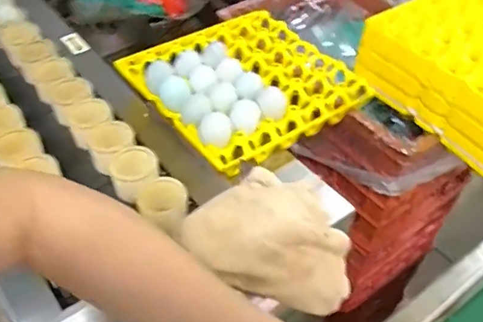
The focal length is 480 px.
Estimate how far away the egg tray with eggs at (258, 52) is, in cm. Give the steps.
Endpoints: (114, 62), (370, 98)
Physical size ≈ 39.7 cm
Apparent size = √((370 − 114)² + (98 − 62)²) = 259 px
Depth = focal length × physical size ÷ apparent size = 480 × 39.7 ÷ 259 = 73.6 cm
